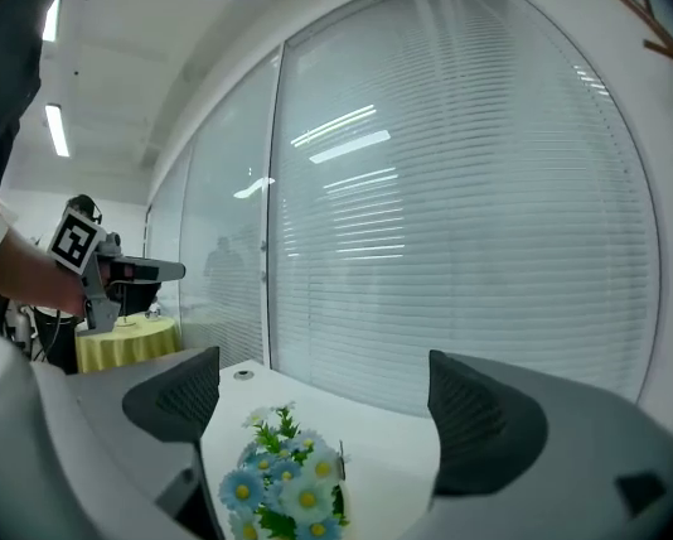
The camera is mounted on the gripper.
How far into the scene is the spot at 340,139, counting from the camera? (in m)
~0.462 m
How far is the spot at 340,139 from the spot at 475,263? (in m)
~0.454 m
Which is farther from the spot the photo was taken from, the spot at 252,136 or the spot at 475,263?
the spot at 252,136
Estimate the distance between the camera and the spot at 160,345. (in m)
~1.001 m
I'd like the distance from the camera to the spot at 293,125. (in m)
~0.556 m
